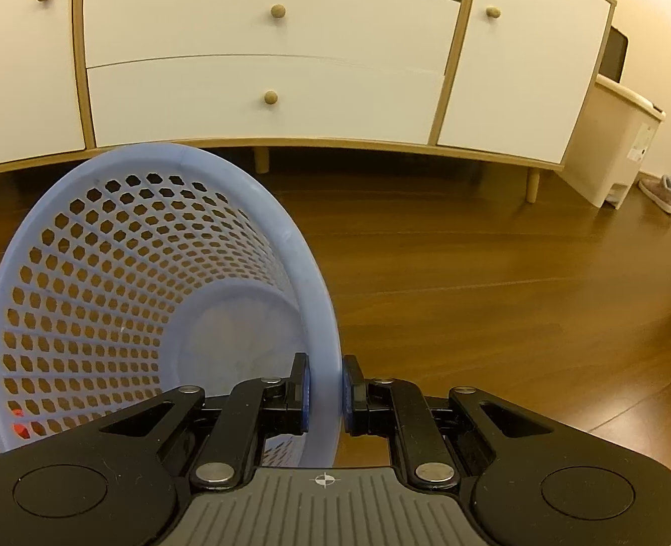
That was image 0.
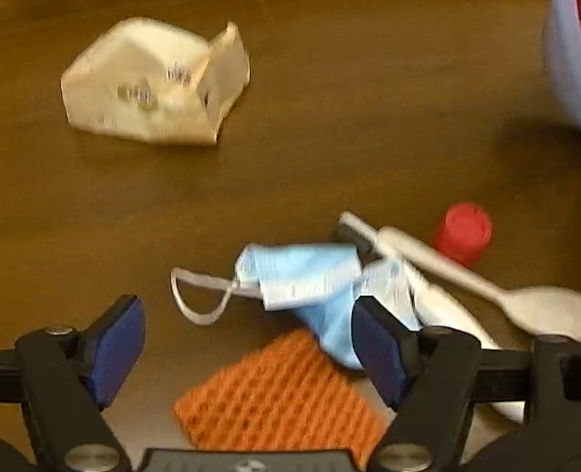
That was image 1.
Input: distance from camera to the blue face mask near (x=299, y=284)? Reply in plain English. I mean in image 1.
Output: It's about 274 mm away.
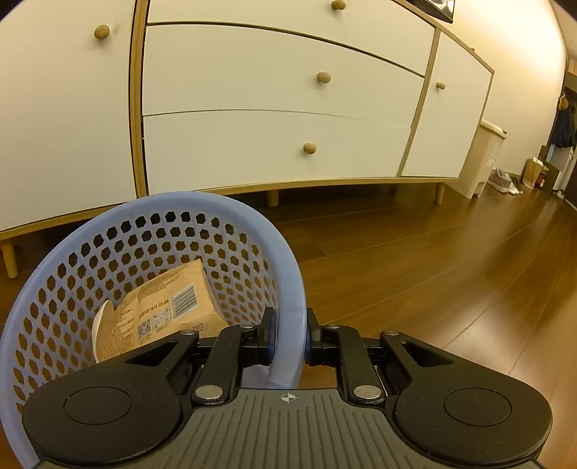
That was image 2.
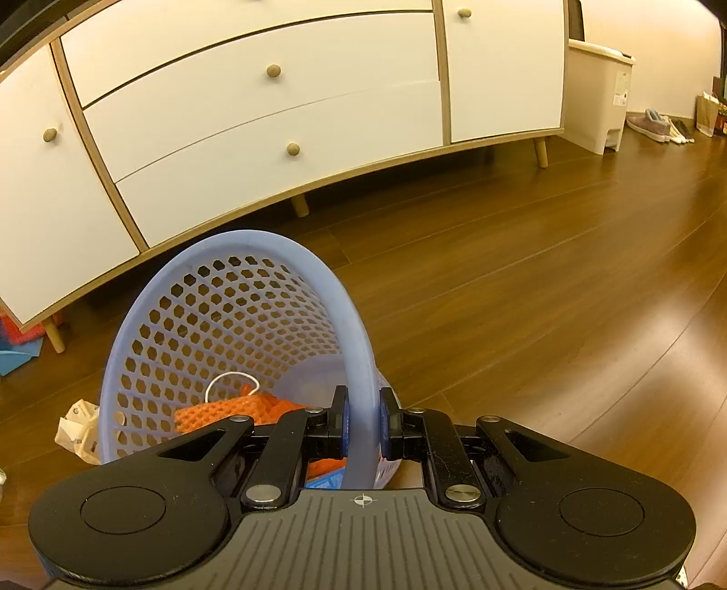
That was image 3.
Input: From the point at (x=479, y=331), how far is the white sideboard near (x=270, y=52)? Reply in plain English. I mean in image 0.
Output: I get 502 mm.
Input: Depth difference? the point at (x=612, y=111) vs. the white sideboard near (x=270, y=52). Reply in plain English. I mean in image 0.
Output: 330 mm farther.
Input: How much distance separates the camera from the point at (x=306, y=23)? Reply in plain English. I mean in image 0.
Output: That's 449 mm.
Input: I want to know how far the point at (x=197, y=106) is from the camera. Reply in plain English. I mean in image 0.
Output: It's roughly 495 mm from the lens.
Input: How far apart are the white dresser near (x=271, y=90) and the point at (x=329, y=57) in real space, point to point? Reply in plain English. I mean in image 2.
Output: It's about 126 mm.
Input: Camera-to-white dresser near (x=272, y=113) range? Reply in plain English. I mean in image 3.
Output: That's 443 mm.
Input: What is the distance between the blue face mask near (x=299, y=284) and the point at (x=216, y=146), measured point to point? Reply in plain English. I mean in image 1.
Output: roughly 150 mm
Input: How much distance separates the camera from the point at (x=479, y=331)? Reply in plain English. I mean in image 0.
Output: 501 mm, roughly.
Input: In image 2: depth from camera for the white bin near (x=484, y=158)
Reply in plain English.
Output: Approximately 924 mm.
